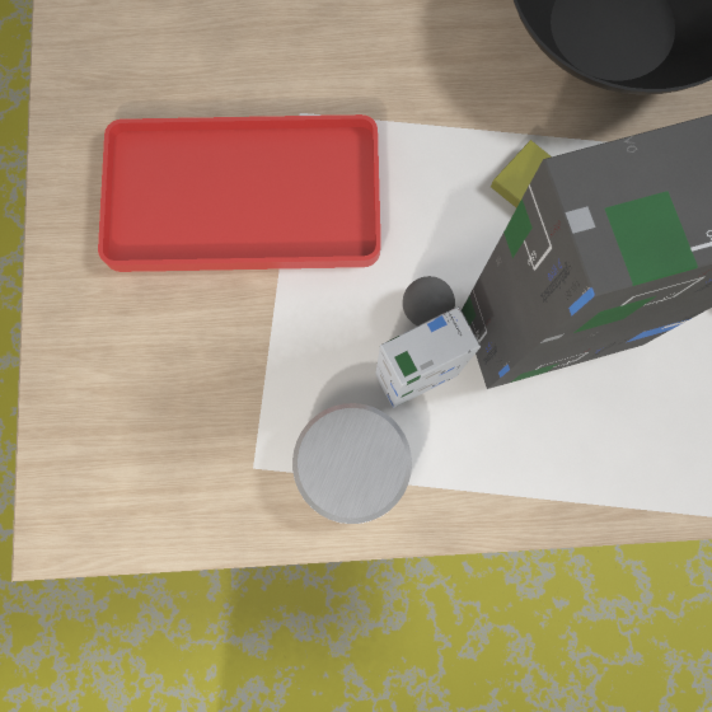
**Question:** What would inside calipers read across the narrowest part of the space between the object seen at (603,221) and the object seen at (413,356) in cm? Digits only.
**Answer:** 1.9

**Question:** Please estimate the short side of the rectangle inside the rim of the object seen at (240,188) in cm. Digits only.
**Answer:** 11.6

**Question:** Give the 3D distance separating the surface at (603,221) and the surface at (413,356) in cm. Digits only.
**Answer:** 16.4

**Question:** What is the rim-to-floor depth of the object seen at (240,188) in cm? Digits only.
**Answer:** 1.3

